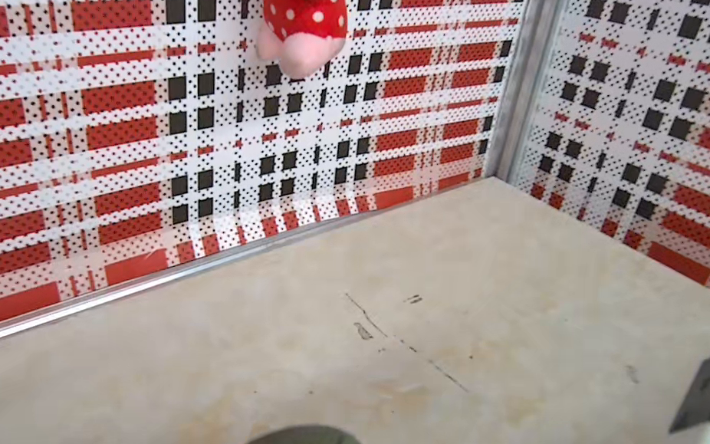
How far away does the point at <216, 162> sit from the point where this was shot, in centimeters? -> approx. 54.5 cm
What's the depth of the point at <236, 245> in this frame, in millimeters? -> approx. 597 mm
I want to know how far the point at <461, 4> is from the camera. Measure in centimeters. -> approx. 66.2 cm
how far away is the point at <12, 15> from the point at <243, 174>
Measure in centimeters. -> approx. 27.3 cm
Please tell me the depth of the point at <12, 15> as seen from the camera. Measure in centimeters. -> approx. 35.3 cm
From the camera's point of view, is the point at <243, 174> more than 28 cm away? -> yes
